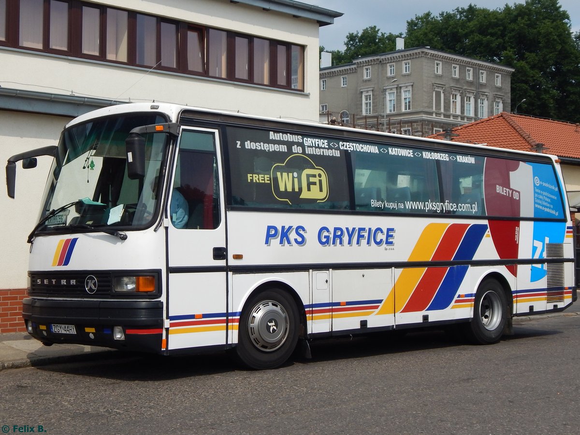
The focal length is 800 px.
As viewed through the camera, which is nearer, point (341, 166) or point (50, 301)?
point (50, 301)

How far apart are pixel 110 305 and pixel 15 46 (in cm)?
780

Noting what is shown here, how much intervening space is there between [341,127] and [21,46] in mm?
6840

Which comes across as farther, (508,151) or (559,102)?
(559,102)

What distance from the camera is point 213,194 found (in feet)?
31.4

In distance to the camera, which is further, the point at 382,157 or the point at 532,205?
the point at 532,205

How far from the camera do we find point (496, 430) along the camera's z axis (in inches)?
268

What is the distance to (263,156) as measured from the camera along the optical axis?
10320 mm

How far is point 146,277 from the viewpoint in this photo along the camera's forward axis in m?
8.80

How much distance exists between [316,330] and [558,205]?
259 inches

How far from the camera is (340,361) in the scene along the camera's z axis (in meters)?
11.1

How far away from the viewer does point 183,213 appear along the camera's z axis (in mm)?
9234

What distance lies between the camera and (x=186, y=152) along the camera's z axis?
9.39 meters

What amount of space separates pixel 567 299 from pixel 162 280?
28.8ft

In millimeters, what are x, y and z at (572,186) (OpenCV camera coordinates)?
(10875, -1200, 30859)

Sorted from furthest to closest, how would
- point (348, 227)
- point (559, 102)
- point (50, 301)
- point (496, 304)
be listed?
point (559, 102) → point (496, 304) → point (348, 227) → point (50, 301)

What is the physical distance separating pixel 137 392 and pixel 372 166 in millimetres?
5058

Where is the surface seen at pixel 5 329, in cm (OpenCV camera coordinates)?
(-483, 191, 1362)

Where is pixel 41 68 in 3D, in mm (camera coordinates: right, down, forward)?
(-4608, -2759, 14883)

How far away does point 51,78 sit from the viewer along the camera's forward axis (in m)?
15.0

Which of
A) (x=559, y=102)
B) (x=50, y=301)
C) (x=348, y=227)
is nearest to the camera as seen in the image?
(x=50, y=301)

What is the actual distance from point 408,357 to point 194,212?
4.11 m

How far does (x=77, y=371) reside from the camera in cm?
1010
